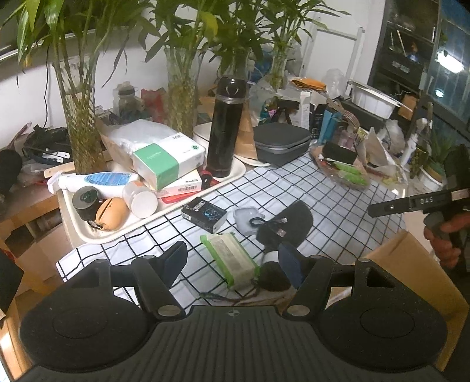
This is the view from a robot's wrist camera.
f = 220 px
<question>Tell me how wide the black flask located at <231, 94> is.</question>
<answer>2.4 inches</answer>
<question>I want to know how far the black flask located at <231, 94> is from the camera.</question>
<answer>16.5 inches</answer>
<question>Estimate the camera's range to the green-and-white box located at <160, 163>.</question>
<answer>15.8 inches</answer>
